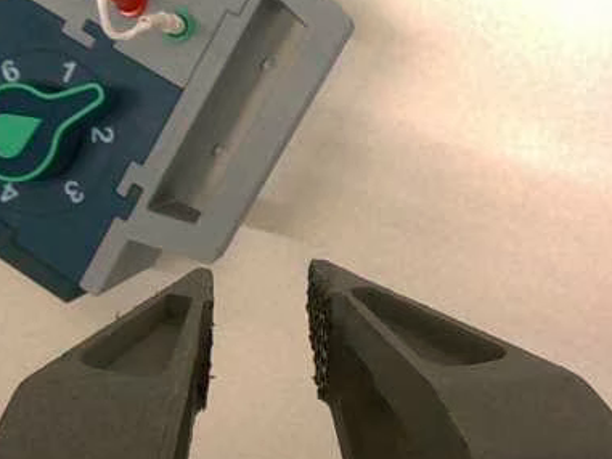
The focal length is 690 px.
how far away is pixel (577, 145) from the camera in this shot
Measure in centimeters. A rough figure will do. The camera is 34cm from pixel (577, 145).
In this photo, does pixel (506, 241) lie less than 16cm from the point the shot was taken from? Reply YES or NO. NO.
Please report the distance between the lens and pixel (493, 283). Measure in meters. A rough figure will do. It's 0.36m away.
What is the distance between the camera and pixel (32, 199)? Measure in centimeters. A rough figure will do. It's 29cm away.
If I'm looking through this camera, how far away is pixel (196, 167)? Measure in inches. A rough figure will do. Around 12in.
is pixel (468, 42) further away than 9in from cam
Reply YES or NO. YES.
